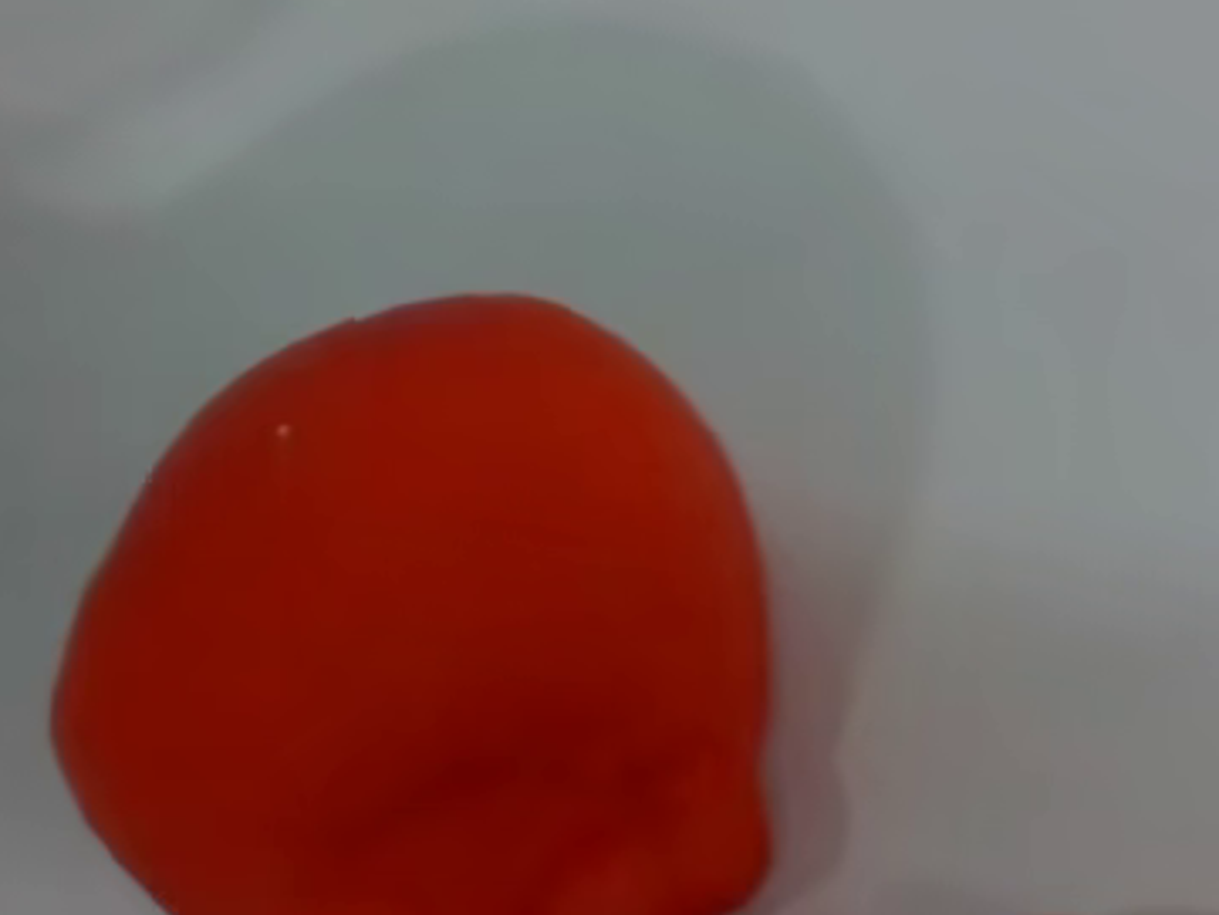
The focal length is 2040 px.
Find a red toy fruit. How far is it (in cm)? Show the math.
Pixel: (410, 717)
Opposite edges: (113, 553), (762, 739)
Apparent span = √((762 − 113)² + (739 − 553)²) = 675 px
Actual span ≈ 7.5 cm
Distance = focal length × actual span / apparent span = 2040 × 7.5 / 675 = 22.7 cm
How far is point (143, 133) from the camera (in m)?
0.354
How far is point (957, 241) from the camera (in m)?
0.275
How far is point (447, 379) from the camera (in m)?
0.223
